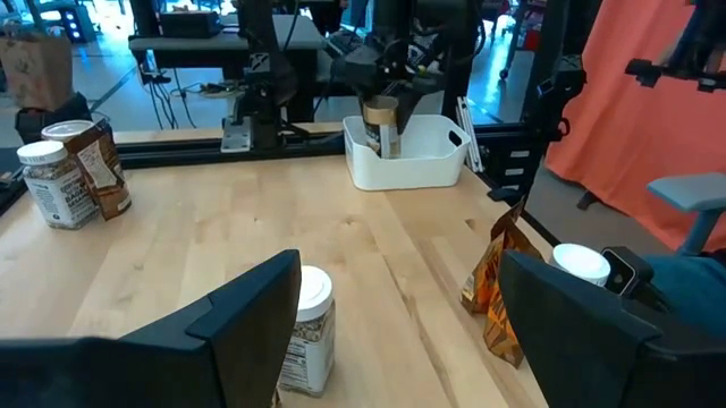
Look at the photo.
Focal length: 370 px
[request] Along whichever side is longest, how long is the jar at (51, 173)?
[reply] approx. 0.114 m
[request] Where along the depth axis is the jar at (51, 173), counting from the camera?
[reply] approx. 0.432 m
